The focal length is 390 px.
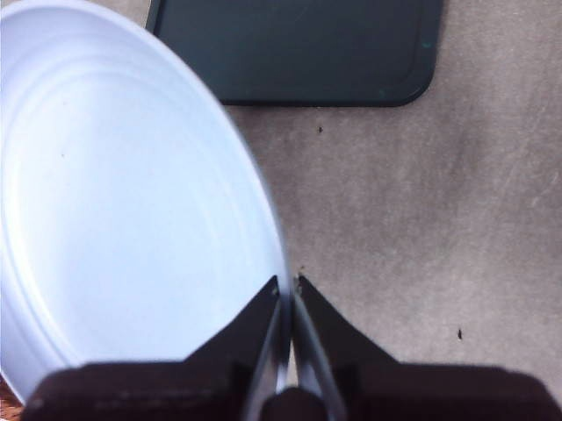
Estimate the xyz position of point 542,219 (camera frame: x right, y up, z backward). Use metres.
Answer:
(0.148, -0.006, -0.231)

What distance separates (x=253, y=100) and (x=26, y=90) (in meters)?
0.17

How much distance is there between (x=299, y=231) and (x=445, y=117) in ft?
0.42

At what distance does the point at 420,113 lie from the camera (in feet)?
0.89

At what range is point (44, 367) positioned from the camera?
21.2 centimetres

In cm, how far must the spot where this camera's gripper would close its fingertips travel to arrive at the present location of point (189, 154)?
6.4

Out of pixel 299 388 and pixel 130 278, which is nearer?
pixel 299 388

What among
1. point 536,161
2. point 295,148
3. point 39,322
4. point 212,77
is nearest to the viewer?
point 39,322

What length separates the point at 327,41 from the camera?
0.30 metres

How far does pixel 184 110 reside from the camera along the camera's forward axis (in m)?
0.14

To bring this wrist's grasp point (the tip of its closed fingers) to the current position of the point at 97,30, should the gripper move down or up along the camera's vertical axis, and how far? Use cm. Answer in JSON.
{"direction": "up", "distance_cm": 9.0}

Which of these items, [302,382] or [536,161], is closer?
[302,382]

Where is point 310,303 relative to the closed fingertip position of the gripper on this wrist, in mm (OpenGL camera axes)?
(6, 0, 26)

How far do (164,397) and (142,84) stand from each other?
0.13 metres

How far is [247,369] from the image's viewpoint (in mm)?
72

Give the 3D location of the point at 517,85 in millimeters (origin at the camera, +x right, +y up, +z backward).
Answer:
(143, 77, -247)

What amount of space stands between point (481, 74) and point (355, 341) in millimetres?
233

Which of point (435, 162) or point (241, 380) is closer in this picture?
point (241, 380)

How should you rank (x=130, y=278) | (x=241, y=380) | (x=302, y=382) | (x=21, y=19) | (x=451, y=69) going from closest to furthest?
1. (x=241, y=380)
2. (x=302, y=382)
3. (x=21, y=19)
4. (x=130, y=278)
5. (x=451, y=69)

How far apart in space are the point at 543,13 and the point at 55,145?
0.29 m

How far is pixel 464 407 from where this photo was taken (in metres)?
0.05

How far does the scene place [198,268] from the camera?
0.557ft

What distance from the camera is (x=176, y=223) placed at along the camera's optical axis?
0.17 m

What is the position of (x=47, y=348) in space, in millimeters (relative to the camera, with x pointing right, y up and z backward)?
(-130, -75, -214)

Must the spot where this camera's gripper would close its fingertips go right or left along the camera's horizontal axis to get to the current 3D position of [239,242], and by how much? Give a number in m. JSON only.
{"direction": "left", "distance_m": 0.019}

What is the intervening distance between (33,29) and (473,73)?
0.24 m

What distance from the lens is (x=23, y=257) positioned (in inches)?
8.45
